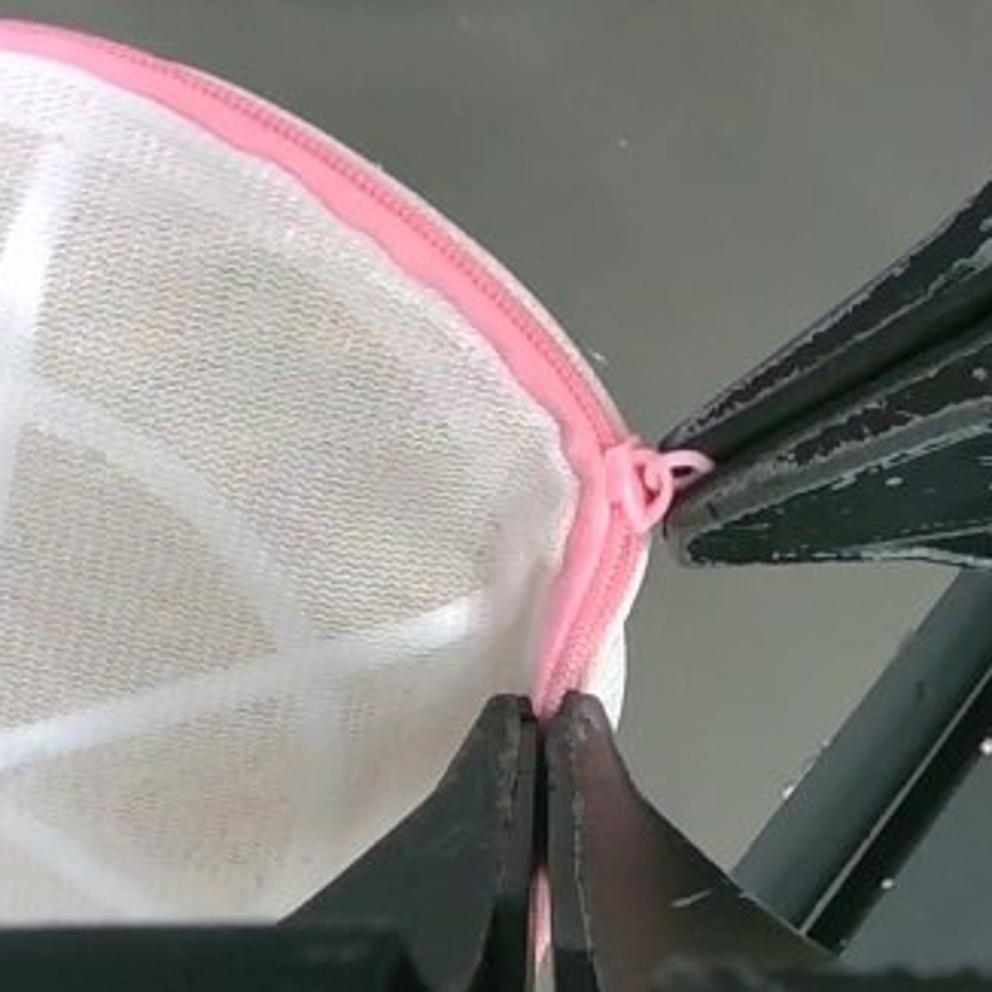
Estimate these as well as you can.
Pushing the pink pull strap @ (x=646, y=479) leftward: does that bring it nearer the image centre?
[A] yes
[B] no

A

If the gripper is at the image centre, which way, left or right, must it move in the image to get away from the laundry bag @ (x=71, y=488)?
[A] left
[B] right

B

